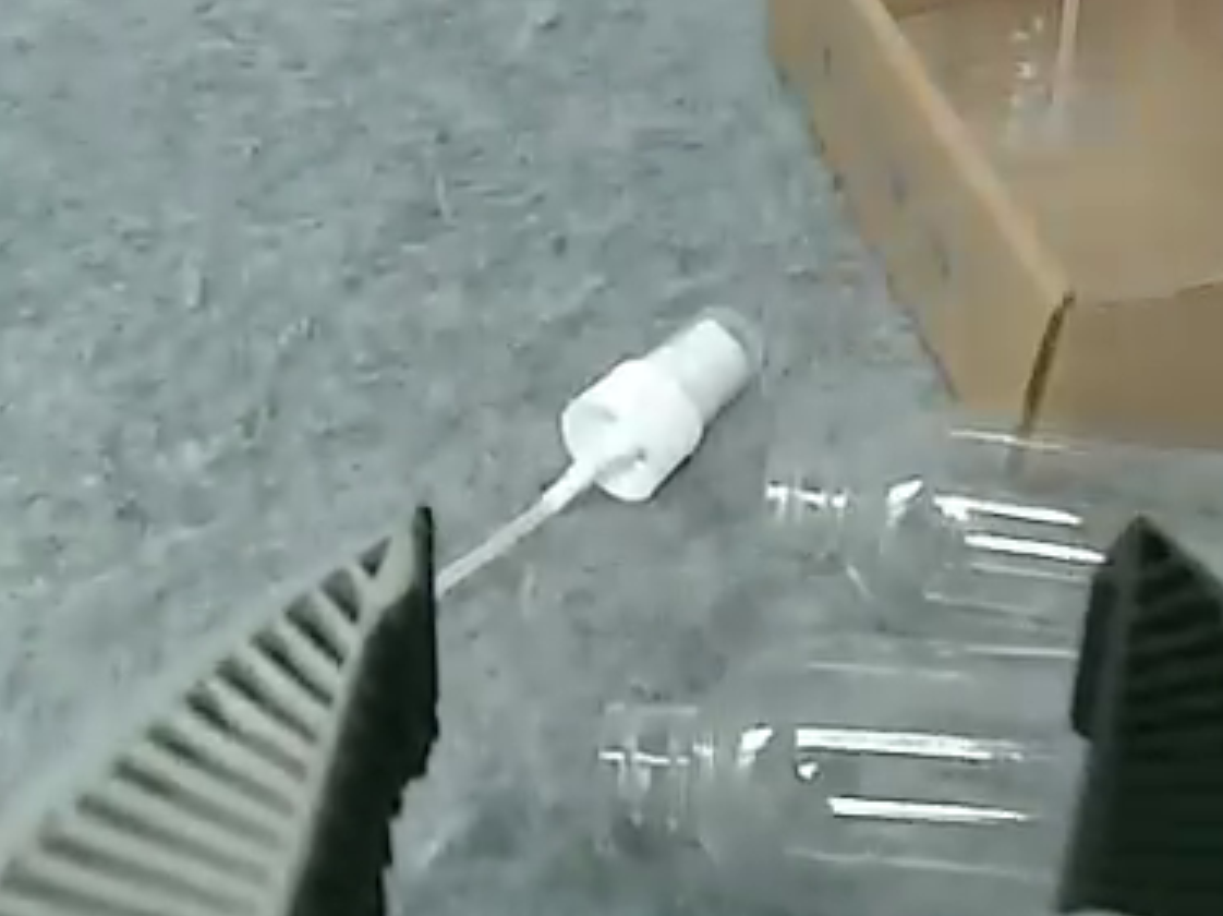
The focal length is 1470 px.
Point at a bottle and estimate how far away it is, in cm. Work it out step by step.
Position in the image: (871, 757)
Edges: (835, 885), (841, 640)
Size in pixels = √((841 - 835)² + (885 - 640)²) = 245 px
Actual size ≈ 3.9 cm
Distance = focal length · actual size / size in pixels = 1470 · 3.9 / 245 = 23.4 cm
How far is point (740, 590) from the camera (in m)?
0.25
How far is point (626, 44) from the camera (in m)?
0.33
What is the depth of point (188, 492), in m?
0.27
